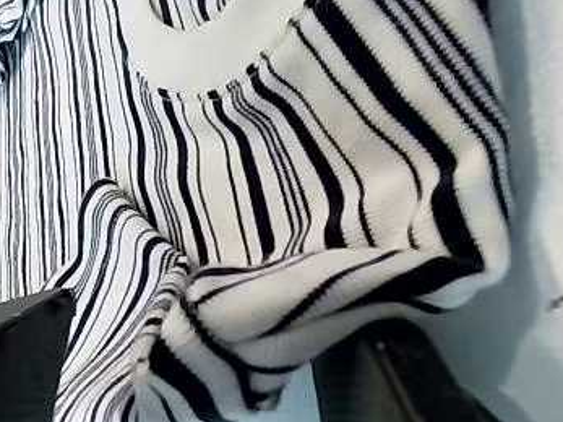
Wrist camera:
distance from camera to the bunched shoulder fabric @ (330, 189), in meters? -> 0.095 meters
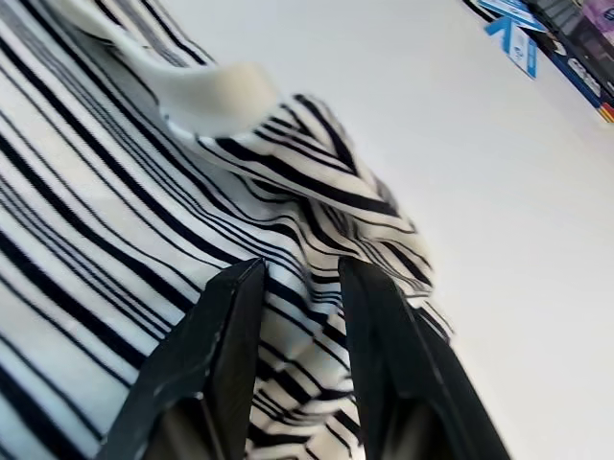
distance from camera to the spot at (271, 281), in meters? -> 0.101 meters
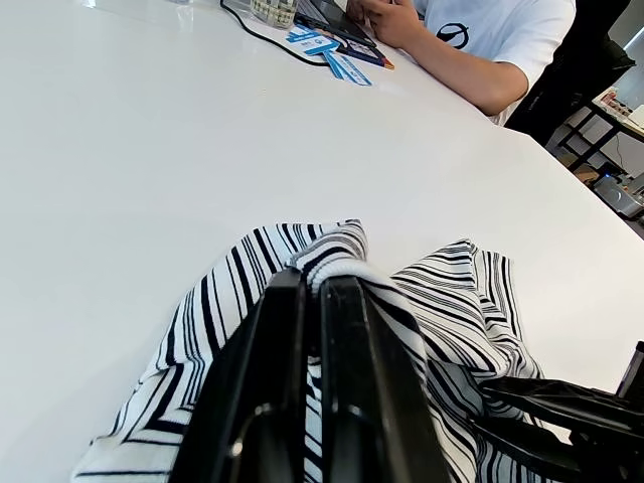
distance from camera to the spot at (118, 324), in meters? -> 0.157 meters
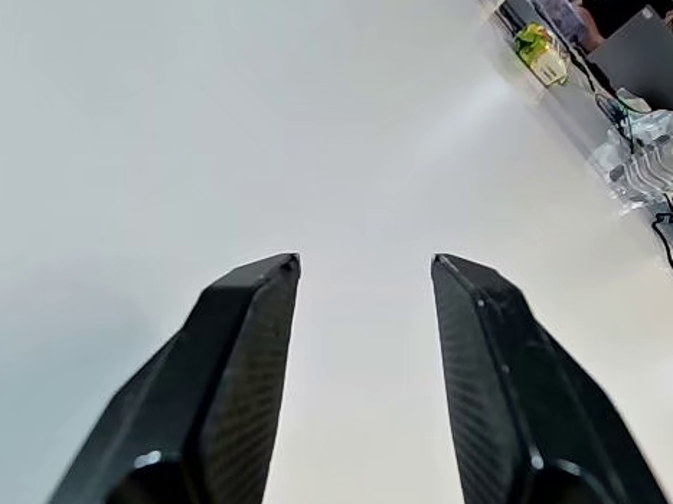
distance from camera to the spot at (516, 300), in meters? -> 0.069 meters
